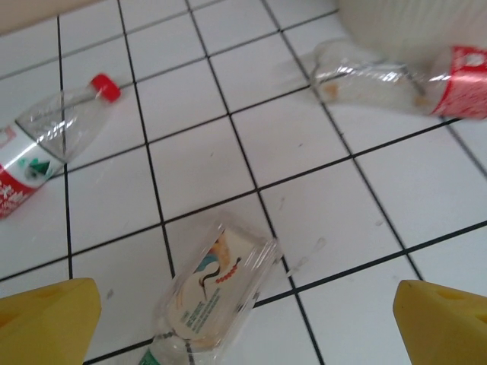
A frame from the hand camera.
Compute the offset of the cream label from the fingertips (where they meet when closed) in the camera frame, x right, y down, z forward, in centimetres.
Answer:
[-1.8, 4.0, 11.2]
